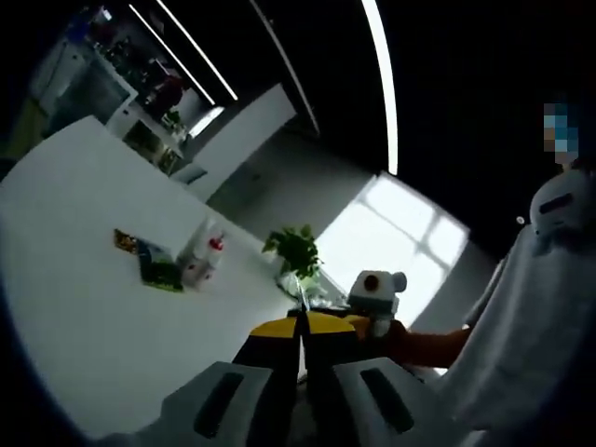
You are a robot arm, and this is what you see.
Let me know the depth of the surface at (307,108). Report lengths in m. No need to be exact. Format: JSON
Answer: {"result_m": 2.9}
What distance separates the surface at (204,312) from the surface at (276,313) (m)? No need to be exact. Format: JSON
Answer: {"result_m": 0.4}
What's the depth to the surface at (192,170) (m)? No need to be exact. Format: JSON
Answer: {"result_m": 1.6}
